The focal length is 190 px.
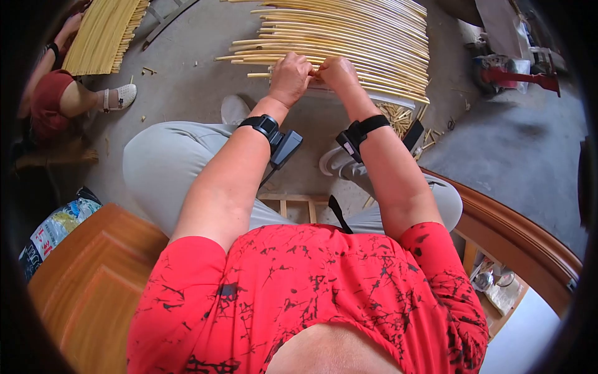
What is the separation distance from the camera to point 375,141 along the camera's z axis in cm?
27.5

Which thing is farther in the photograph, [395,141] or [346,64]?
[346,64]

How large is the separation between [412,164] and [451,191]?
0.659 ft

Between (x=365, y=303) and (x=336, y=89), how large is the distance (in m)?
0.314

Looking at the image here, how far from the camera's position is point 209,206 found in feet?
0.683

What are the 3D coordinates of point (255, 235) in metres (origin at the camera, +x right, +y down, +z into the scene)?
(-0.050, 0.056, 0.203)

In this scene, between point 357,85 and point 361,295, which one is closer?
point 361,295

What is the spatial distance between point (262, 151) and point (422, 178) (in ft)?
0.827

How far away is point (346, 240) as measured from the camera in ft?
0.736

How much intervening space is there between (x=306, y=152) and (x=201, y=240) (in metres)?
0.545

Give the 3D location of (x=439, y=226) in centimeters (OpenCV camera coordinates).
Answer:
(18.7, 5.7, 20.4)

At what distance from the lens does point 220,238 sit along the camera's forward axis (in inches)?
7.76

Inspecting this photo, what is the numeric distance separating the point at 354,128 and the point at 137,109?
77.0 centimetres

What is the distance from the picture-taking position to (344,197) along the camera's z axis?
0.759 meters

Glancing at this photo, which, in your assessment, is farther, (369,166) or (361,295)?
(369,166)

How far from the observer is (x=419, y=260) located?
0.188 metres

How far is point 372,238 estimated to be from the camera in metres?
0.226

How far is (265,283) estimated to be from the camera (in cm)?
15.0

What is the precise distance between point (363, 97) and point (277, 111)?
14.8 cm

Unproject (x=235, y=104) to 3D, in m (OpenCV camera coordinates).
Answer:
(-0.202, -0.250, 0.540)

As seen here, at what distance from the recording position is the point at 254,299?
0.137 metres

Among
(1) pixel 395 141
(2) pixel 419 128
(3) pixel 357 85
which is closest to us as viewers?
(1) pixel 395 141

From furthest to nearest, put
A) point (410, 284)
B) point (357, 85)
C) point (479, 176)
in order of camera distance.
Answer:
1. point (479, 176)
2. point (357, 85)
3. point (410, 284)
